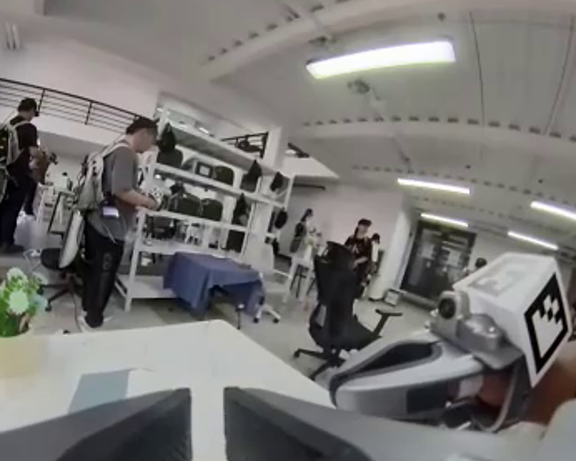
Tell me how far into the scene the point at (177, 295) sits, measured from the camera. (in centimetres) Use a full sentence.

From the lens, the point at (177, 295) is about 208.2 cm away.

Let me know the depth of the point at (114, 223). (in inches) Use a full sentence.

The point at (114, 223) appears at a camera distance of 53.7 in.

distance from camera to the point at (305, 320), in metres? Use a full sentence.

The estimated depth of the point at (305, 320) from the camera is 3.366 m.

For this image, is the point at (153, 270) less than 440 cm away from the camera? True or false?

true

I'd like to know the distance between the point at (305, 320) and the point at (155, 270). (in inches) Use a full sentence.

The distance from the point at (305, 320) to the point at (155, 270) is 83.4 in.

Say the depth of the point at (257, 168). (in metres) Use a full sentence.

From the viewpoint of this photo, the point at (257, 168) is 2.994 m away.

